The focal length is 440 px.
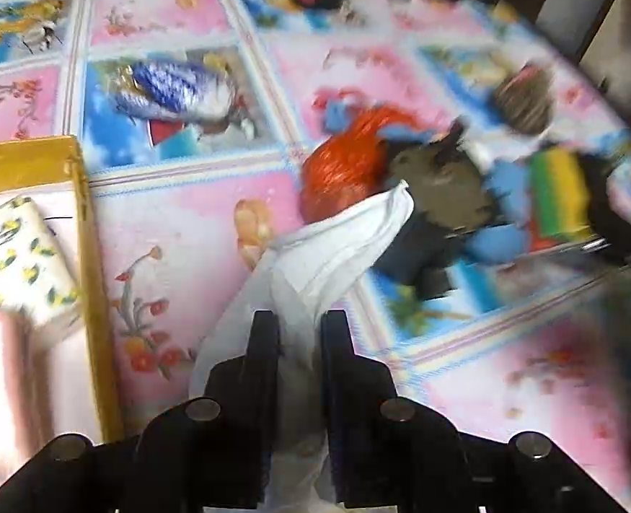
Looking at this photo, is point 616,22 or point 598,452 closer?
point 598,452

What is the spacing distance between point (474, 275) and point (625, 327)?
134mm

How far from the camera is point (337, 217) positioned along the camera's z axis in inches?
5.58

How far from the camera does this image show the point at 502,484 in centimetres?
7.1

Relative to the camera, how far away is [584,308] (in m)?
0.27

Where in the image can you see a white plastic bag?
(334, 242)

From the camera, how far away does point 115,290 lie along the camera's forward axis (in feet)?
0.69

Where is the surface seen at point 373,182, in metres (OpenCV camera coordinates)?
(0.031, -0.039, 0.233)

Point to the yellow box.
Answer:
(82,198)

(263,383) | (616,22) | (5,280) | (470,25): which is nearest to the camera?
(263,383)

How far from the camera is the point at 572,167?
284 mm

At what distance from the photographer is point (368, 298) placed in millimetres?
239

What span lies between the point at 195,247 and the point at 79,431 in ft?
0.38

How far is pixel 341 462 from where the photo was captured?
0.08m

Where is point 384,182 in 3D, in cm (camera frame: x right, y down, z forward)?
(3.4, -3.7, 21.7)

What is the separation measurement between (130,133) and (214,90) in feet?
0.21

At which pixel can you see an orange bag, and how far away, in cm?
(345, 169), 23.9 cm

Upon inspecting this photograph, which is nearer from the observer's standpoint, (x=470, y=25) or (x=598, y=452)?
(x=598, y=452)

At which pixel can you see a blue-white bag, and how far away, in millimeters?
(176,90), 260 millimeters

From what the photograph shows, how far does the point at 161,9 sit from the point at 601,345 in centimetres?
46.0

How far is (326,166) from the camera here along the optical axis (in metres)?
0.24
